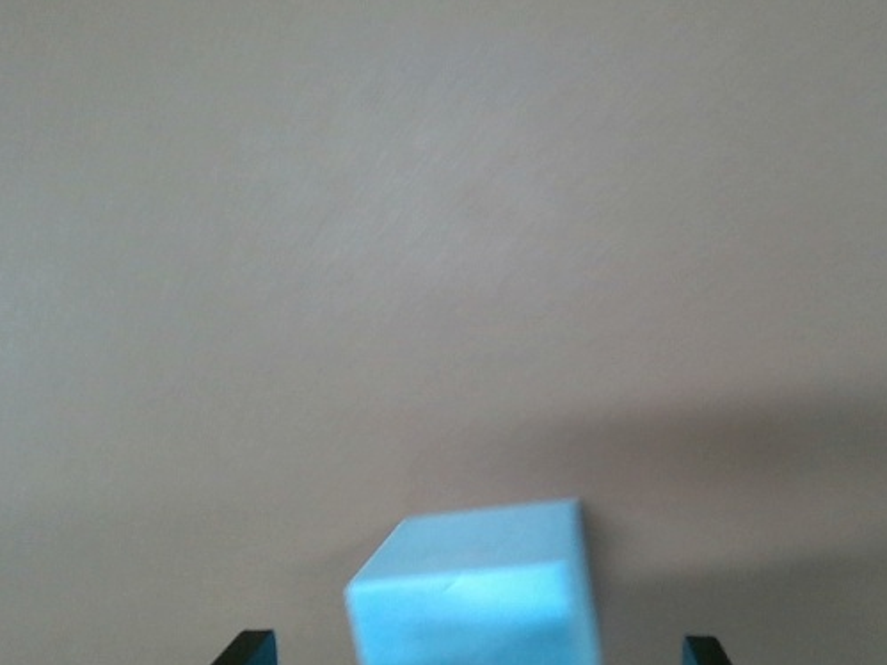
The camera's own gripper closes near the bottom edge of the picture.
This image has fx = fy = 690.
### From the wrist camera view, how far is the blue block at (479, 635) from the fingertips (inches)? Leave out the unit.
0.5

